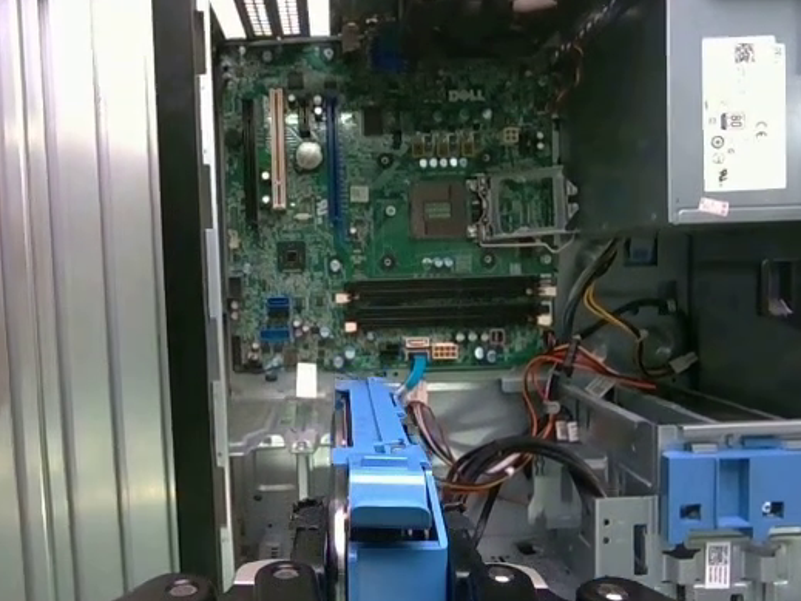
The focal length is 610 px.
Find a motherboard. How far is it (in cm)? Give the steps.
Location: (397, 198)
Edges: (393, 64), (402, 367)
Size in the image = √((402 - 393)² + (367 - 64)²) = 303 px
Actual size ≈ 22.3 cm
Depth = focal length × actual size / size in the image = 610 × 22.3 / 303 = 44.9 cm
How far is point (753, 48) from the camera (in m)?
0.307
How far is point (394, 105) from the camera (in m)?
0.449
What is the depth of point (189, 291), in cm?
30.0
